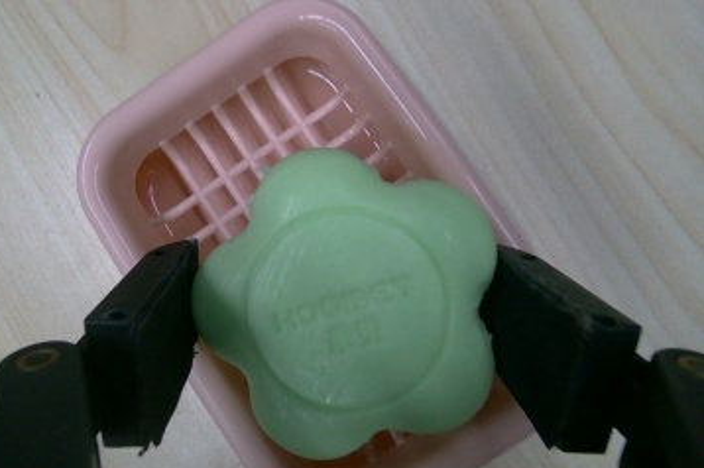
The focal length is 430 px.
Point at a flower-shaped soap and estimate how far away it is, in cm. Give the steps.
Location: (337, 295)
Edge pixels: (193, 301), (476, 306)
Size in pixels = sqrt((476 - 193)^2 + (306 - 301)^2) = 283 px
Actual size ≈ 4.8 cm
Distance from the camera = focal length * actual size / size in pixels = 430 * 4.8 / 283 = 7.3 cm
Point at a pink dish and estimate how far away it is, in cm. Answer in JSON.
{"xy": [293, 85], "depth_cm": 11.9}
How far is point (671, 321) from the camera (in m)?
0.13
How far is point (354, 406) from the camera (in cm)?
8.2
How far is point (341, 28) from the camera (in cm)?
10.5
